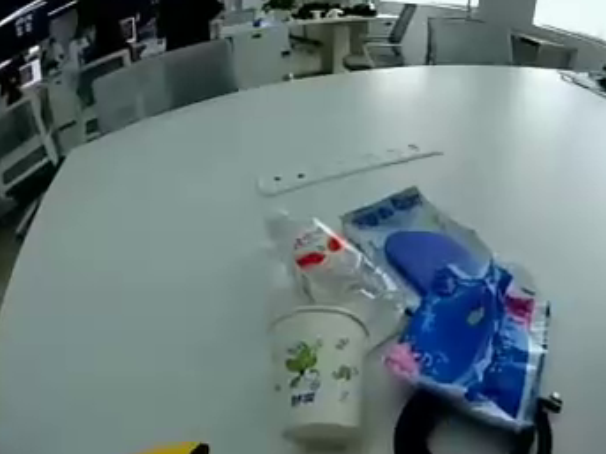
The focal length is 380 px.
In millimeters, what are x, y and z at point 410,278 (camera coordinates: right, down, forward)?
(99, 47, 332)

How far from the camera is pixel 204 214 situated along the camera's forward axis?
0.491 m

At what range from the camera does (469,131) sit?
2.100 feet

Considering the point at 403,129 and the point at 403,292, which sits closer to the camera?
the point at 403,292

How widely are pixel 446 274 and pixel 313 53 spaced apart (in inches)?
186.93

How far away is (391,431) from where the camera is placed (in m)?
0.227

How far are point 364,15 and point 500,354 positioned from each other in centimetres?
364.4

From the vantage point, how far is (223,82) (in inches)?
41.80

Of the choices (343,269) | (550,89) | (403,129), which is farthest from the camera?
(550,89)

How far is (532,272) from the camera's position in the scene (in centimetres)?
32.9

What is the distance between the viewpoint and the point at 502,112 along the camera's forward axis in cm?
73.5

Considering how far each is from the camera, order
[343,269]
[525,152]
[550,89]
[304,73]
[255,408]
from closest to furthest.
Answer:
1. [255,408]
2. [343,269]
3. [525,152]
4. [550,89]
5. [304,73]

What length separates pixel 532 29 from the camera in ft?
7.066

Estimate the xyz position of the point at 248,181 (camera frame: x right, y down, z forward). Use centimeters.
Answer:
(-8.2, -6.8, 54.6)

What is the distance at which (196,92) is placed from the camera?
104.3 centimetres

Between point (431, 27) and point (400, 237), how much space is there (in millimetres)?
1342

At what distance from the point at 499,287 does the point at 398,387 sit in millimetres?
113

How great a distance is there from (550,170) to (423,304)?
0.406 metres

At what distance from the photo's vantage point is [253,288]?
0.365 metres

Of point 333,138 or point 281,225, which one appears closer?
point 281,225

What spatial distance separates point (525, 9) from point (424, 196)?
2807 mm

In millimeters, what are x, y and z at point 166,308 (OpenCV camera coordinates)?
(-144, 75, 361)

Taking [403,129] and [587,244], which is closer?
[587,244]
